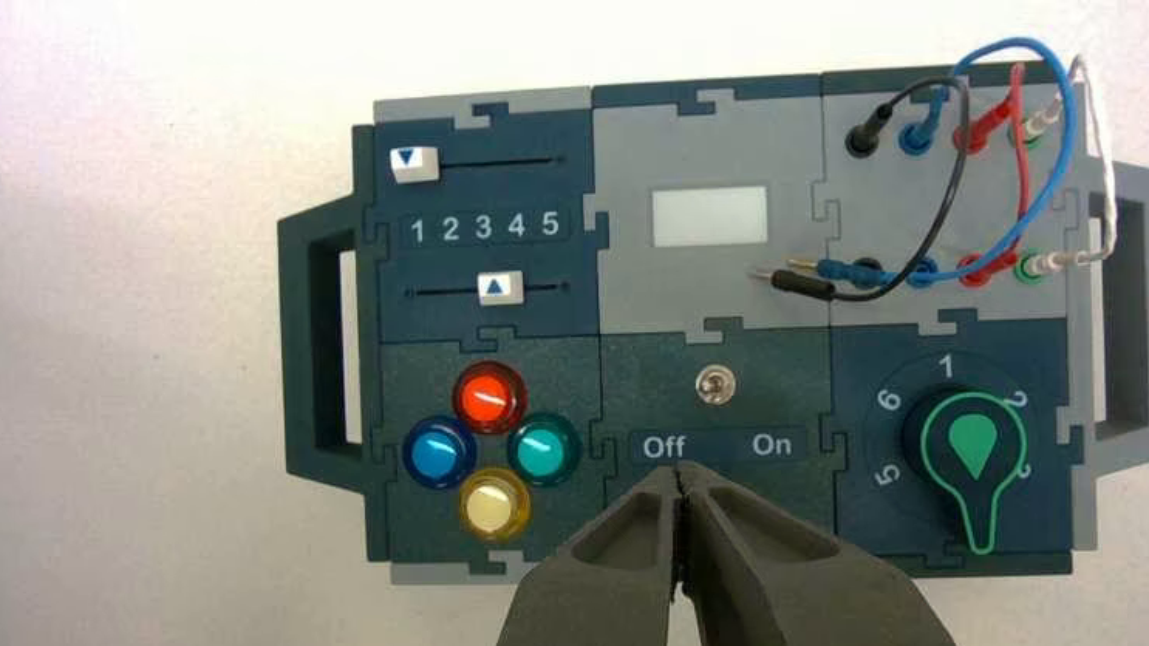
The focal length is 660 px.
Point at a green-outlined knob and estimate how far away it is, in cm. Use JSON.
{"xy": [965, 431], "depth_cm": 25.8}
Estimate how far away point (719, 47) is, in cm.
36.7
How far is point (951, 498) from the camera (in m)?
0.262
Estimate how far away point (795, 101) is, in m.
0.281
